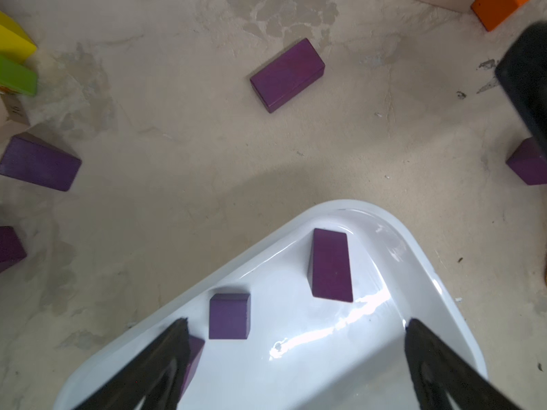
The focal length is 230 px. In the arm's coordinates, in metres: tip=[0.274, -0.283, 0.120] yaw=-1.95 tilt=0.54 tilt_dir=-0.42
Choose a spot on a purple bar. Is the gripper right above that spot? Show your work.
Purple bar: at (527, 161)
Where the gripper would land: (295, 270)
Gap right in the image ≈ 0.191 m
Gap up in the image ≈ 0.086 m
Image right, in the arm's axes = (cos(yaw), sin(yaw)) = (cos(-1.95), sin(-1.95)) = (-0.370, -0.929)
Image up, in the arm's axes = (-sin(yaw), cos(yaw)) = (0.929, -0.370)
Move = gap right · image right + gap up · image up = 0.191 · (-0.370, -0.929) + 0.086 · (0.929, -0.370) = (0.009, -0.209) m
Goal = tip + move = (0.274, -0.283) + (0.009, -0.209) = (0.283, -0.492) m
Length of the move = √(0.009² + (-0.209)²) = 0.209 m
Lined up (within 0.02 m)? 0.209 ≥ 0.02, so no
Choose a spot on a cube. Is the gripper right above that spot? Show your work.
Cube: at (331, 284)
Where the gripper would land: (295, 270)
Gap right in the image ≈ 0.024 m
Gap up in the image ≈ -0.001 m
Image right, in the arm's axes = (cos(yaw), sin(yaw)) = (cos(-1.95), sin(-1.95)) = (-0.370, -0.929)
Image up, in the arm's axes = (-sin(yaw), cos(yaw)) = (0.929, -0.370)
Move = gap right · image right + gap up · image up = 0.024 · (-0.370, -0.929) + (-0.001) · (0.929, -0.370) = (-0.010, -0.022) m
Goal = tip + move = (0.274, -0.283) + (-0.010, -0.022) = (0.264, -0.305) m
Length of the move = √((-0.010)² + (-0.022)²) = 0.024 m
Lined up (within 0.02 m)? 0.024 ≥ 0.02, so no
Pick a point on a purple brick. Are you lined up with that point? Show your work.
Purple brick: at (296, 69)
Where the gripper would land: (295, 270)
Gap right in the image ≈ 0.000 m
Gap up in the image ≈ 0.158 m
Image right, in the arm's axes = (cos(yaw), sin(yaw)) = (cos(-1.95), sin(-1.95)) = (-0.370, -0.929)
Image up, in the arm's axes = (-sin(yaw), cos(yaw)) = (0.929, -0.370)
Move = gap right · image right + gap up · image up = 0.000 · (-0.370, -0.929) + 0.158 · (0.929, -0.370) = (0.147, -0.058) m
Goal = tip + move = (0.274, -0.283) + (0.147, -0.058) = (0.421, -0.341) m
Length of the move = √(0.147² + (-0.058)²) = 0.158 m
Lined up (within 0.02 m)? 0.158 ≥ 0.02, so no
